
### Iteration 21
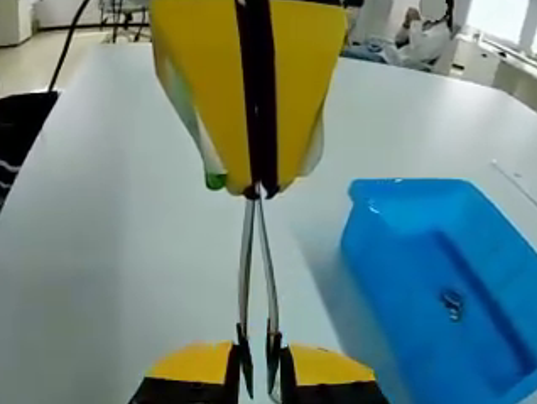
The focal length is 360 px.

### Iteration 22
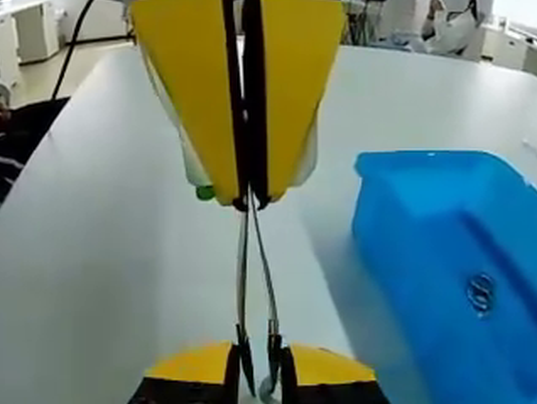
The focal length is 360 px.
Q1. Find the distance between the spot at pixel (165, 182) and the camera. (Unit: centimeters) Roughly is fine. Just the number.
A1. 26

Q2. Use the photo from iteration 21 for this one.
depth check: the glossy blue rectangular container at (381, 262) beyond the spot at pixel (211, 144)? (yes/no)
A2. yes

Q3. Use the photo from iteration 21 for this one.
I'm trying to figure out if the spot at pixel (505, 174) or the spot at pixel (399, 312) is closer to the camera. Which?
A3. spot at pixel (399, 312)

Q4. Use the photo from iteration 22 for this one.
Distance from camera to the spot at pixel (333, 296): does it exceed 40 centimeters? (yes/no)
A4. no

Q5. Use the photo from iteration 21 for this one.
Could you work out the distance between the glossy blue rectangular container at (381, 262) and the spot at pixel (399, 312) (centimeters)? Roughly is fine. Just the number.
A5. 3

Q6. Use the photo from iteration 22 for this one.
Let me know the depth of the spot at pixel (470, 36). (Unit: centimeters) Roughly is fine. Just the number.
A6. 176

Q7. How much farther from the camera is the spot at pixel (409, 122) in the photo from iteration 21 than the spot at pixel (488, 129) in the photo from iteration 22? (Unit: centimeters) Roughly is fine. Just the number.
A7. 9

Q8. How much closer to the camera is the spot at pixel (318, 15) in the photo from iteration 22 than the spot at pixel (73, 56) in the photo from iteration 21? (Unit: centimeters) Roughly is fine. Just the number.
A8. 260

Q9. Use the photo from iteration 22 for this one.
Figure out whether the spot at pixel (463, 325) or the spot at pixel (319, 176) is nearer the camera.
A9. spot at pixel (463, 325)

